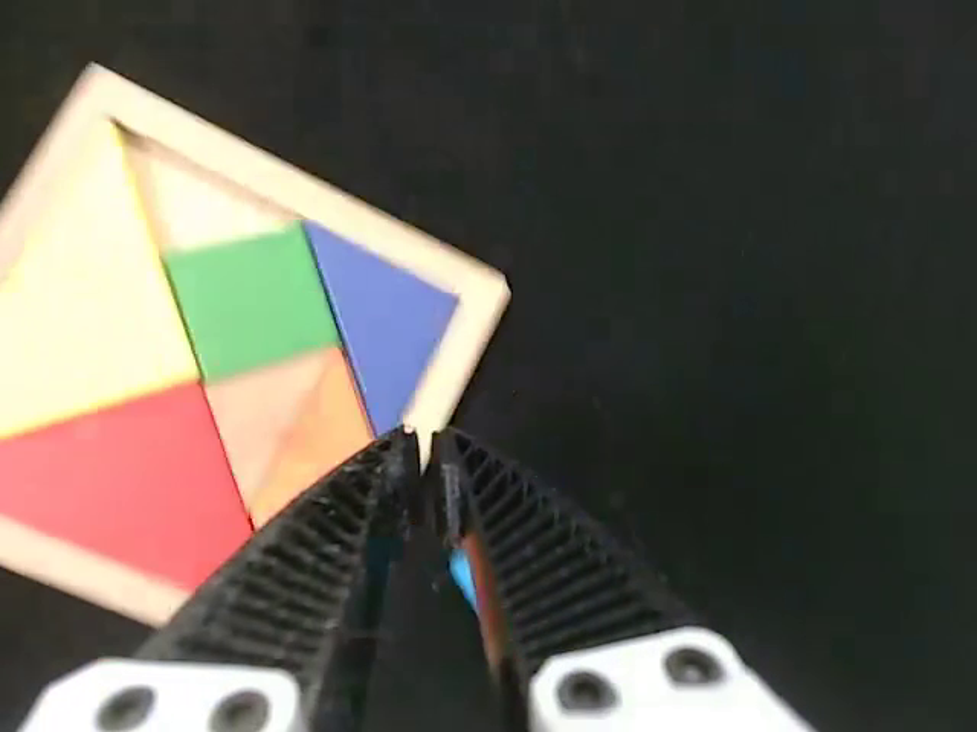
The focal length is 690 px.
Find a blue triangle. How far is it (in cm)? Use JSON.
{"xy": [390, 321], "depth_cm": 19.2}
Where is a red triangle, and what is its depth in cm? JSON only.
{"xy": [124, 488], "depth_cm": 17.5}
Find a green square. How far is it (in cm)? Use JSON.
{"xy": [252, 298], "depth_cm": 18.7}
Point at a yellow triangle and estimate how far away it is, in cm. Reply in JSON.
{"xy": [69, 321], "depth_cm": 17.3}
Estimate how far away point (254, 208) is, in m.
0.189
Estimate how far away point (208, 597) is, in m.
0.089
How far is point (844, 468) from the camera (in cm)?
22.5
